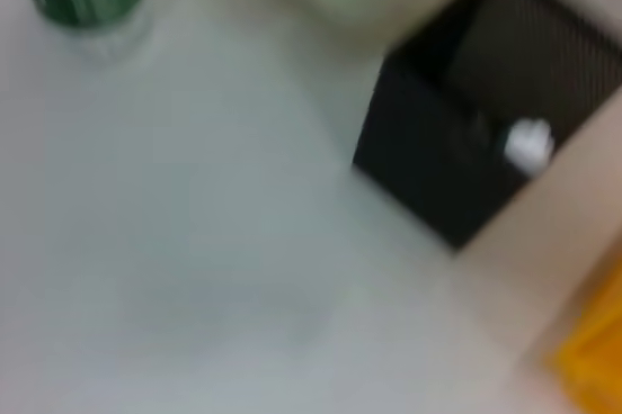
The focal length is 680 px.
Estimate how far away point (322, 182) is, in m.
0.362
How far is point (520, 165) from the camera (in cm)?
25.4
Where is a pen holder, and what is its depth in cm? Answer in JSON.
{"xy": [463, 138], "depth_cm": 26.0}
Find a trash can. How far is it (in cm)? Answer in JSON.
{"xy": [431, 150], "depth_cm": 28.1}
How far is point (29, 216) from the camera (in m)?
0.350
